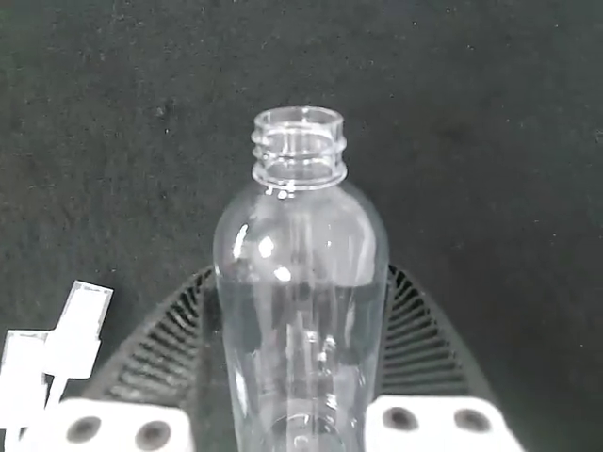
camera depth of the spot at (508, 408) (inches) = 7.5
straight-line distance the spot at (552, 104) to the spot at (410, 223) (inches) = 3.8
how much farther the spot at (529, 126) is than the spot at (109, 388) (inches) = 5.2
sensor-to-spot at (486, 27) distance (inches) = 9.1
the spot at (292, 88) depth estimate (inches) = 9.0
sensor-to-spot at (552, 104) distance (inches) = 8.6
